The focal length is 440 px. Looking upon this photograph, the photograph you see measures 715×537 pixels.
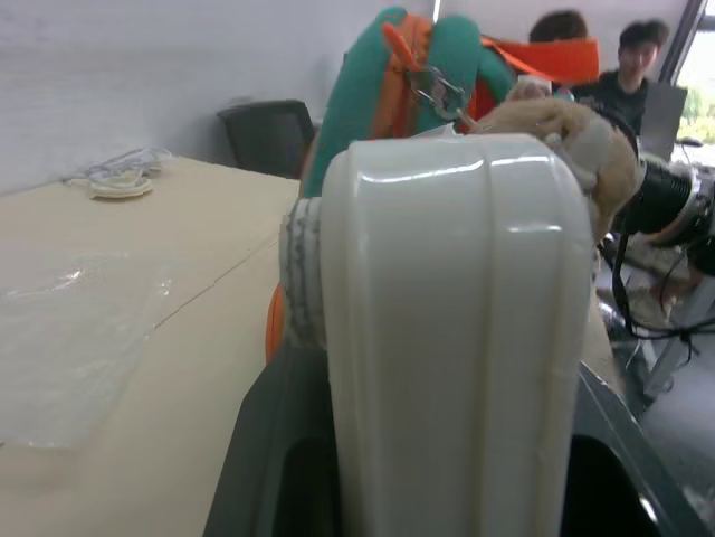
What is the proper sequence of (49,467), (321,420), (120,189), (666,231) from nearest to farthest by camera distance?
(321,420), (49,467), (666,231), (120,189)

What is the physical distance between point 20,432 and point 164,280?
7.56 inches

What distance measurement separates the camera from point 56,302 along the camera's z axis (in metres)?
0.37

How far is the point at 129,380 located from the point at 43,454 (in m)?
0.07

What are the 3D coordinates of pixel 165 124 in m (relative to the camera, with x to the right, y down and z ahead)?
(-0.365, -0.277, 0.833)

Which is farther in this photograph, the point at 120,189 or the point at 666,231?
the point at 120,189

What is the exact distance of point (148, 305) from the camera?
1.279ft

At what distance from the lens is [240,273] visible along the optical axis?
47.1cm

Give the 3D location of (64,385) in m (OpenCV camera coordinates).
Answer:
(-0.199, 0.078, 0.295)

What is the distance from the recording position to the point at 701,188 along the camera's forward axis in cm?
33.6

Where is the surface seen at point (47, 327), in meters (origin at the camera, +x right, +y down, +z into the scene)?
(-0.244, 0.045, 0.342)

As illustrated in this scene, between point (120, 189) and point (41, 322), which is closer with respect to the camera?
point (41, 322)

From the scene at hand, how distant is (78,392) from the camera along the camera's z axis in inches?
11.51

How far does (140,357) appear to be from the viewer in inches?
13.07

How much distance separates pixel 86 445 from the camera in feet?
0.86

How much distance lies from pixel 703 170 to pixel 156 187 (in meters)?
0.68

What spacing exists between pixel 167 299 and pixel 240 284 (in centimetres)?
7.3

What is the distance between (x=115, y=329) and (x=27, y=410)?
0.09 m

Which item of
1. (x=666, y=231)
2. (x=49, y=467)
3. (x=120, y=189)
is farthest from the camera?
(x=120, y=189)

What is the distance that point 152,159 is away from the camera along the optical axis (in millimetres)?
757

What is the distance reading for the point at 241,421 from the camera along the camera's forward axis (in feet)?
0.21

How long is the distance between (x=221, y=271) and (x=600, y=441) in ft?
1.45
